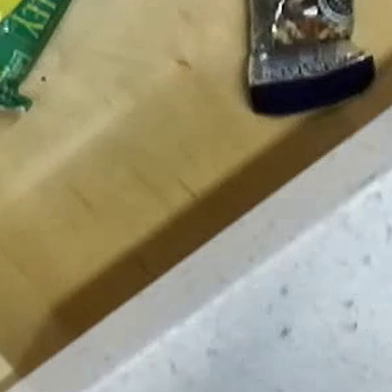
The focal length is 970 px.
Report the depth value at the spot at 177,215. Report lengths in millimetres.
approximately 394 mm
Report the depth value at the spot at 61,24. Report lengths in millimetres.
approximately 369 mm
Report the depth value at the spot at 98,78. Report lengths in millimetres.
approximately 376 mm
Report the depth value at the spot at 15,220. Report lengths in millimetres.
approximately 387 mm
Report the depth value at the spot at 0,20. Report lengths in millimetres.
approximately 342 mm
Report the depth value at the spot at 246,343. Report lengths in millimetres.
approximately 245 mm
